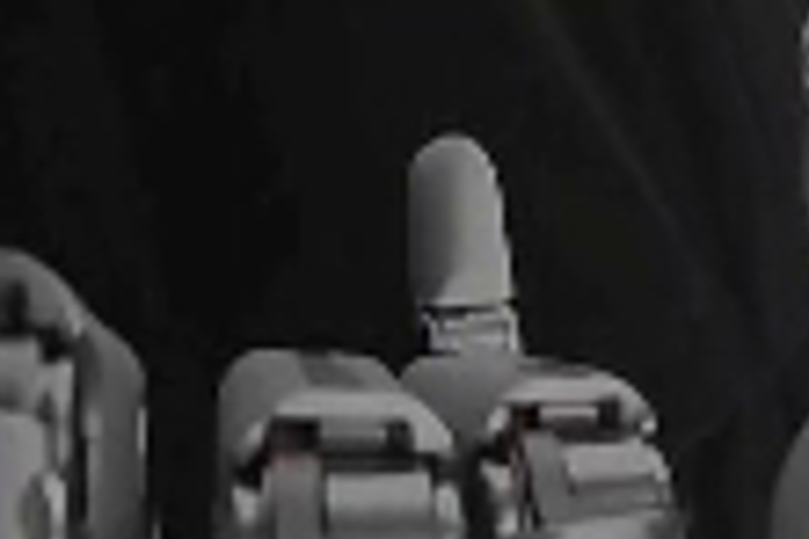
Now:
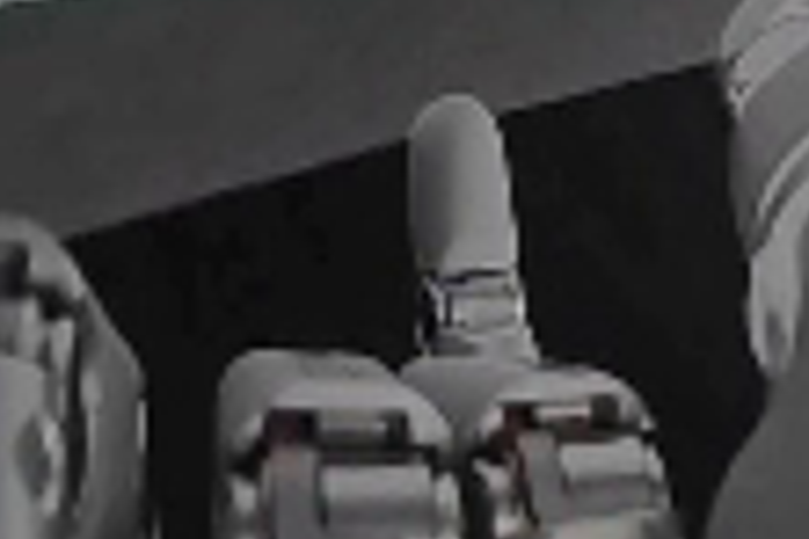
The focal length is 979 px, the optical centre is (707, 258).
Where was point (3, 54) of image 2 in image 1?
out of view
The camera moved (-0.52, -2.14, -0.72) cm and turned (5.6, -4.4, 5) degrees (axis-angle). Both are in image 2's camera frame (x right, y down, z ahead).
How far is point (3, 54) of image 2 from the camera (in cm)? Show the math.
In image 1: out of view, so can't triangulate
Depth: about 19.8 cm
